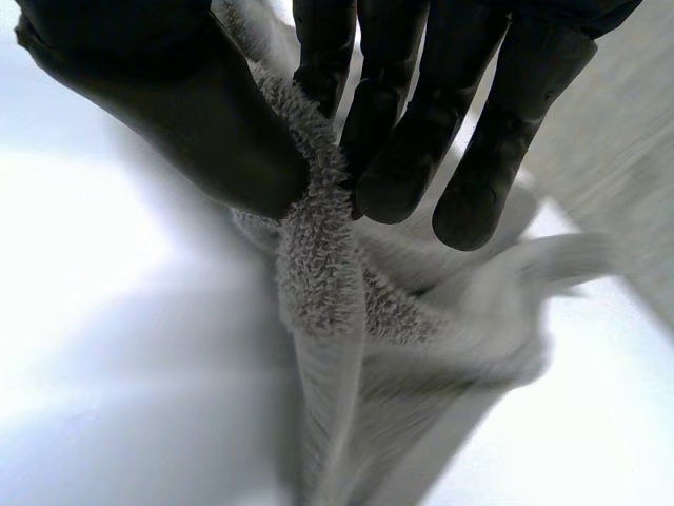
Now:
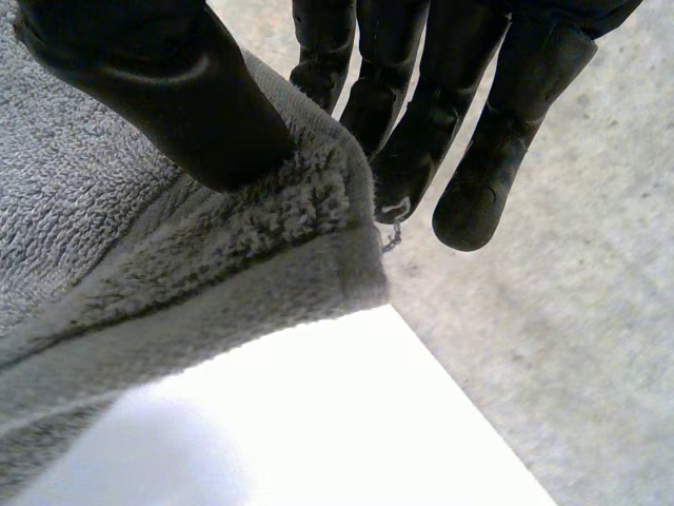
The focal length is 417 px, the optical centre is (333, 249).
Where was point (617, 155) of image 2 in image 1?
out of view
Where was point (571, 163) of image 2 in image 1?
out of view
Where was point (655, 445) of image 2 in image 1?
out of view
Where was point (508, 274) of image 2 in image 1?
out of view
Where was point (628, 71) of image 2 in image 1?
out of view
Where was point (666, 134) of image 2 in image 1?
out of view
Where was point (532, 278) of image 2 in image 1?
out of view
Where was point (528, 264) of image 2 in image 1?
out of view
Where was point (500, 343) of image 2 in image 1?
out of view
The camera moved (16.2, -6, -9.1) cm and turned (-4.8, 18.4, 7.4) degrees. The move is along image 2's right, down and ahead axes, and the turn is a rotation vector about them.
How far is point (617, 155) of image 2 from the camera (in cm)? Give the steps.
Match in image 1: out of view, so can't triangulate
Depth by eye ≈ 51.4 cm
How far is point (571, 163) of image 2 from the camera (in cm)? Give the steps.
Match in image 1: out of view, so can't triangulate
Depth by eye ≈ 54.1 cm
